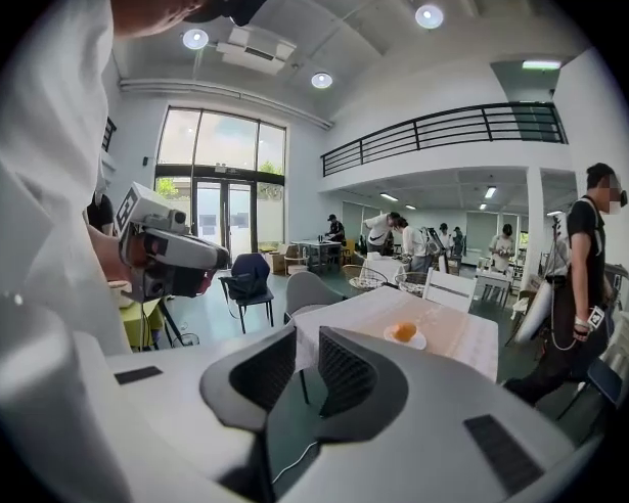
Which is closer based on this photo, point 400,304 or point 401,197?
point 400,304

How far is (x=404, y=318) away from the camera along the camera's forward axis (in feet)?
1.971

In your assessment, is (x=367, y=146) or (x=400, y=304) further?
(x=367, y=146)

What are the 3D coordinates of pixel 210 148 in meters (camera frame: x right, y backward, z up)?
(-2.647, -3.041, 2.647)

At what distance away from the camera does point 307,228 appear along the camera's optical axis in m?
4.979

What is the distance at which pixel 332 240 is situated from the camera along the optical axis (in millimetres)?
4438

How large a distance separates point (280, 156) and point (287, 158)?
300 millimetres

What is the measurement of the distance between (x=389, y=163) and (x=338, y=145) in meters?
2.000

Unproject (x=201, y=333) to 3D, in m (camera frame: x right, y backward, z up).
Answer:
(-1.322, -1.440, -0.977)

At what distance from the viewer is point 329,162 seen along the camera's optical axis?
4646 millimetres

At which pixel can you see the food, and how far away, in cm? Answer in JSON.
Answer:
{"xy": [405, 330], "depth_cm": 44.2}

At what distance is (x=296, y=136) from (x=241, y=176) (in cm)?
216.6

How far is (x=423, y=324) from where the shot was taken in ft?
1.782

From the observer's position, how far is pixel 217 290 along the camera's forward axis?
2.598m

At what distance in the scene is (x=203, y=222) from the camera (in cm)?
329.6

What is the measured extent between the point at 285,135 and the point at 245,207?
267.6cm

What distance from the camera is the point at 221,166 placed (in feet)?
10.784

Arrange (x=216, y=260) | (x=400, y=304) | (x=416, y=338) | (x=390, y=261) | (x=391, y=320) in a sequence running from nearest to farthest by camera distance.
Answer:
(x=216, y=260)
(x=416, y=338)
(x=391, y=320)
(x=400, y=304)
(x=390, y=261)
